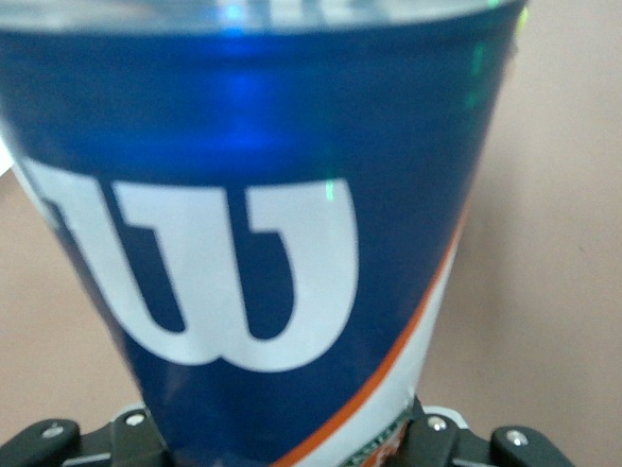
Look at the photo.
camera-to-point (x=505, y=372) distance - 11.6 in
sensor-to-can at (x=247, y=247) distance - 2.1 in
est. distance point (x=543, y=51) to the can at (x=247, y=247) - 24.1 in
